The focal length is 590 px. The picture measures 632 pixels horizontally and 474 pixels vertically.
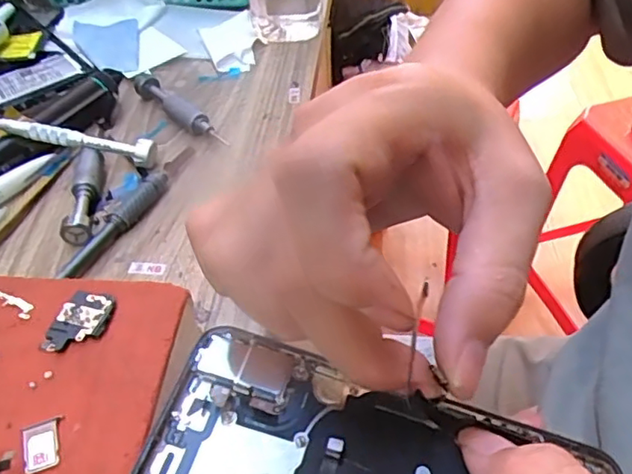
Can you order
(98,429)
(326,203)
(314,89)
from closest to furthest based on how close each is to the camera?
(326,203)
(98,429)
(314,89)

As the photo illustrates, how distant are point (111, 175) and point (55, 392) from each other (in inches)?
7.57

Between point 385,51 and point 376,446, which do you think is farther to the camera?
point 385,51

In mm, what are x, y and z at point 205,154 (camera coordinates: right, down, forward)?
(-73, -55, 393)

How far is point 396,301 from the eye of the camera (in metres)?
0.154

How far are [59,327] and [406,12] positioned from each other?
158.9 cm

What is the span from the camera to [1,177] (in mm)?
372

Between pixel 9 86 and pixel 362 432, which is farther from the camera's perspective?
pixel 9 86

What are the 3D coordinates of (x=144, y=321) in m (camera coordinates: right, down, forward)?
(-0.073, 0.036, 0.252)

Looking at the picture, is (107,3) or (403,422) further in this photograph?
(107,3)

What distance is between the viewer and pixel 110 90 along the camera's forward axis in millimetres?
427

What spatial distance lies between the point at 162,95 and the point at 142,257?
0.485 feet

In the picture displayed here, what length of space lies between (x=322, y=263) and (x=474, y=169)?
70 mm

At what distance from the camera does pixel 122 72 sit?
46.9 cm

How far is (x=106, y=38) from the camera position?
501 millimetres

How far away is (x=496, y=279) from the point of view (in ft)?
0.573

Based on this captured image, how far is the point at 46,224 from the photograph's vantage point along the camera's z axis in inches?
14.04

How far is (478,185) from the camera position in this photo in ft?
0.619

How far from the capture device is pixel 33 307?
0.848 feet

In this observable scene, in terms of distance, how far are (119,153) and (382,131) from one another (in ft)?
0.881

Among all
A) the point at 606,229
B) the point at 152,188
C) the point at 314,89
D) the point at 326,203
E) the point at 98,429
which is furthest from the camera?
the point at 606,229

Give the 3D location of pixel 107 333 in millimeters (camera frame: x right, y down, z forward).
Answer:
(-87, 40, 247)

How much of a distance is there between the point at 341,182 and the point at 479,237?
5.8cm
